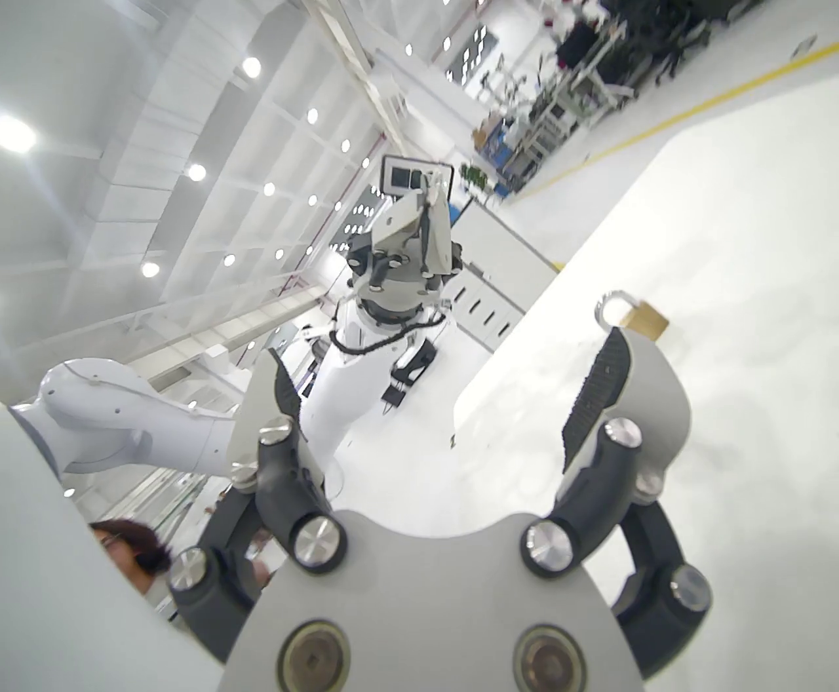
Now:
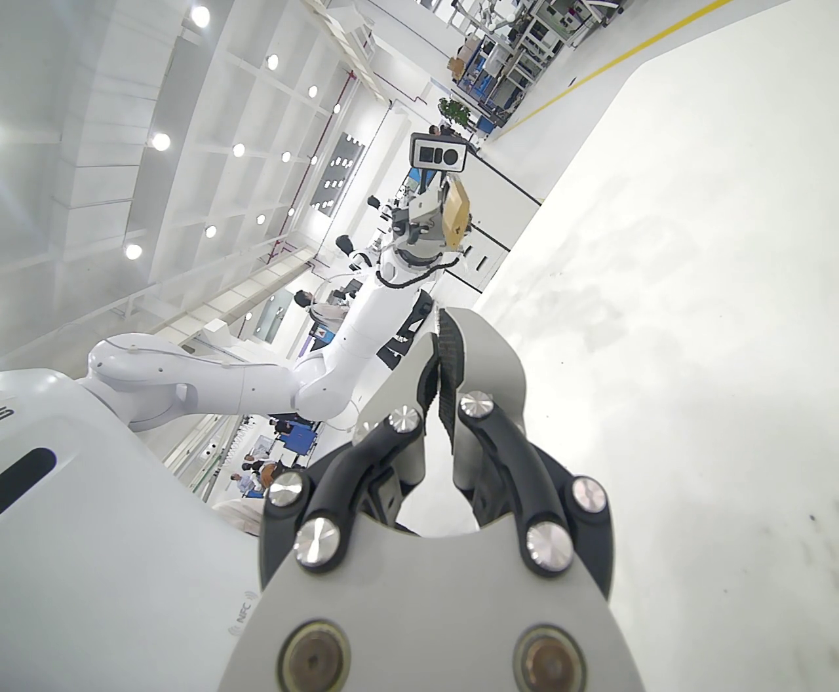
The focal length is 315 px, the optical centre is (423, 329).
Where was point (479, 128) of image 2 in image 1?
[495, 192]
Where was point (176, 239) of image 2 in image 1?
[194, 263]
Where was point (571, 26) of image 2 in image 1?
[588, 109]
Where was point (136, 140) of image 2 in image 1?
[173, 168]
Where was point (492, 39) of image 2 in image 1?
[514, 116]
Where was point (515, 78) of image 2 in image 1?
[532, 151]
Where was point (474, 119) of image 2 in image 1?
[492, 184]
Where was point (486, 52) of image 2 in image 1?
[507, 127]
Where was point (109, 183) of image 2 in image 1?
[139, 203]
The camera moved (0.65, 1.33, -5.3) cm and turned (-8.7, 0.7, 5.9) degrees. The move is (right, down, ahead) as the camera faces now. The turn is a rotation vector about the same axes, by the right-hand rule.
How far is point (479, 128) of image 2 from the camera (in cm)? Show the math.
Same point in image 1: (495, 192)
Lens distortion: small
Corrected for the turn = (495, 192) rotated by (8.7, -0.7, -5.9) degrees = (479, 124)
Parallax in y = 124 - 128 = -4 px, too small to triangulate
Depth by eye ≈ 529.7 cm
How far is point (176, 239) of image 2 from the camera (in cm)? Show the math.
Same point in image 1: (194, 263)
Lens distortion: too large to triangulate
Depth by eye ≈ 380.4 cm
